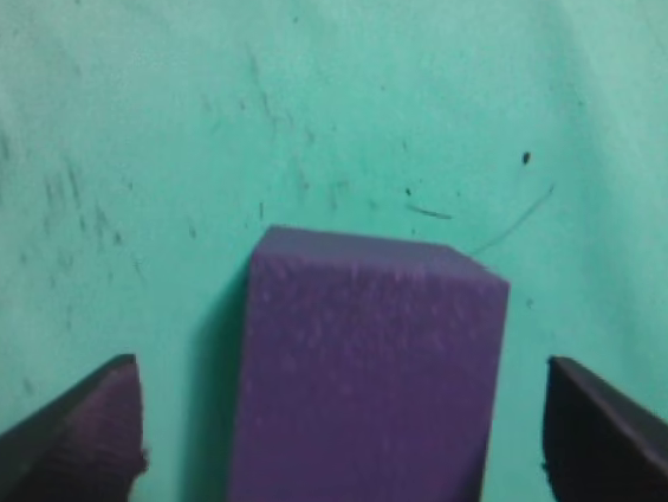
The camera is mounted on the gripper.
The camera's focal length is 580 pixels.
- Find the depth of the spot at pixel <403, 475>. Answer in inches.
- 5.0 inches
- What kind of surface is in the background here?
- a scuffed green surface
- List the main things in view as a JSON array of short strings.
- ["purple block", "green surface", "left gripper finger", "right gripper finger"]
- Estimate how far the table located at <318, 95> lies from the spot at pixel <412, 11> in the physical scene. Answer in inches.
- 1.4 inches
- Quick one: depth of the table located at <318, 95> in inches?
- 6.6 inches
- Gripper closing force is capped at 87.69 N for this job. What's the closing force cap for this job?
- 87.69 N
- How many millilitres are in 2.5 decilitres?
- 250 mL
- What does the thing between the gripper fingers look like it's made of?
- possibly foam or matte plastic
